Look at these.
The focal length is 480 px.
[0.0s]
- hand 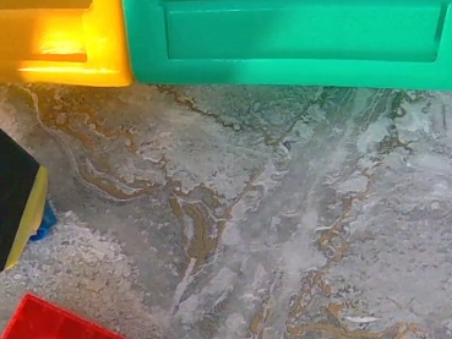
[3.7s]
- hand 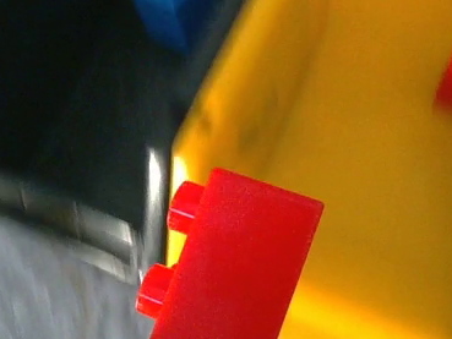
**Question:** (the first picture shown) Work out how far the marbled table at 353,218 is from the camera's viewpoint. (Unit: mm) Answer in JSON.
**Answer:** {"value_mm": 178}

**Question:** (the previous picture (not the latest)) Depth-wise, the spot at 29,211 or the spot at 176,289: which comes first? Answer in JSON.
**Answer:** {"value": "spot at 29,211"}

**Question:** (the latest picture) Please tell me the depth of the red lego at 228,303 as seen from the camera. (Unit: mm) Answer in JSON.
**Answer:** {"value_mm": 75}

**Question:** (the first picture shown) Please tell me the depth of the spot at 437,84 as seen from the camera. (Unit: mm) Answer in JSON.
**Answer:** {"value_mm": 165}

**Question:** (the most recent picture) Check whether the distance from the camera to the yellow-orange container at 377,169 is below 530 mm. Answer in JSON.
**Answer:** {"value": true}

